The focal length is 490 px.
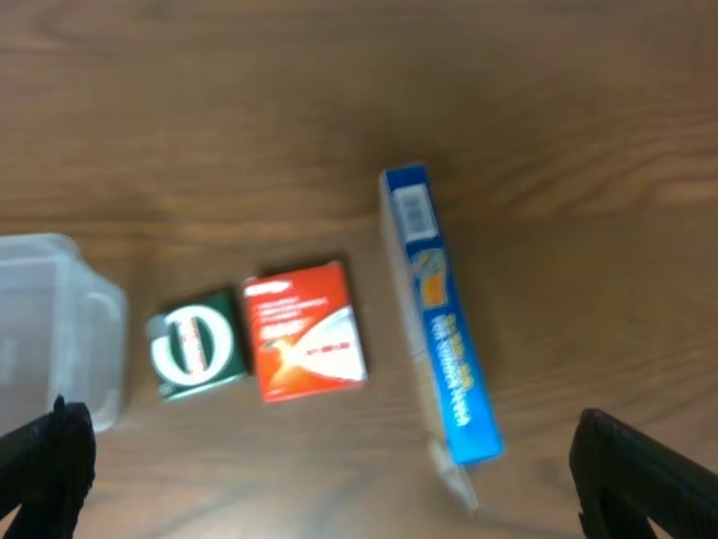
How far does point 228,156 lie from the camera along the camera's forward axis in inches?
15.96

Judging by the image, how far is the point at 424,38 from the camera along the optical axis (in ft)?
1.429

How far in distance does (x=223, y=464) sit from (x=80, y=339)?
14.4cm

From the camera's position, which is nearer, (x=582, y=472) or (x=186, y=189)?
(x=582, y=472)

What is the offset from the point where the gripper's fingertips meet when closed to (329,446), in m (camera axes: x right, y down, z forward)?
(-0.016, 0.094, 0.255)

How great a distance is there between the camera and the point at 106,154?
0.405 metres

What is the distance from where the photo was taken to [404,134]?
16.21 inches

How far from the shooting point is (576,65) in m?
0.430

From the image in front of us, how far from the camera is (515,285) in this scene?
381 millimetres

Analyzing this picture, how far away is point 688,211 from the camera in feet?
1.302

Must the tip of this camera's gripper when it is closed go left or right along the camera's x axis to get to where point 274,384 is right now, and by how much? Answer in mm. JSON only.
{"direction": "left", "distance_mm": 53}

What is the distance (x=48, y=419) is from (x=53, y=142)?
0.416 meters

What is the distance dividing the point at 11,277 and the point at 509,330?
39.8cm

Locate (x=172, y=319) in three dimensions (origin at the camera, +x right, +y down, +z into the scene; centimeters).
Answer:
(-13.6, 3.6, 34.6)

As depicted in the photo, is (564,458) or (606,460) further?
(564,458)

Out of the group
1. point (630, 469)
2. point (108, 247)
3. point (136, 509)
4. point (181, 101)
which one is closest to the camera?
point (630, 469)

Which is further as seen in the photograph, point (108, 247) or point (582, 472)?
point (108, 247)

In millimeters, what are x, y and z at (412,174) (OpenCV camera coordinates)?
(32, -57, 295)

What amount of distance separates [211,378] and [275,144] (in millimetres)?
199

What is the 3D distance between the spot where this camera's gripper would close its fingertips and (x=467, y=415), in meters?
0.182

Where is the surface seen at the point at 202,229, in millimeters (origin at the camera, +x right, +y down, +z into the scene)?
(-128, -32, 389)

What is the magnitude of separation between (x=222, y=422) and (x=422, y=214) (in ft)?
0.692

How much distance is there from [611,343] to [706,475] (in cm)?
33.0

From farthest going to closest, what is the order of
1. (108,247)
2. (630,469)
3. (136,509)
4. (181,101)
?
(181,101) → (108,247) → (136,509) → (630,469)

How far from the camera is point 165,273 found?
380mm

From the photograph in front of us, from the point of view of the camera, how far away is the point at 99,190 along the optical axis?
1.302ft

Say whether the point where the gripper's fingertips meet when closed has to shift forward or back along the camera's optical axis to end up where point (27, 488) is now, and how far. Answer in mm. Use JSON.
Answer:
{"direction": "back", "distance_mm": 22}
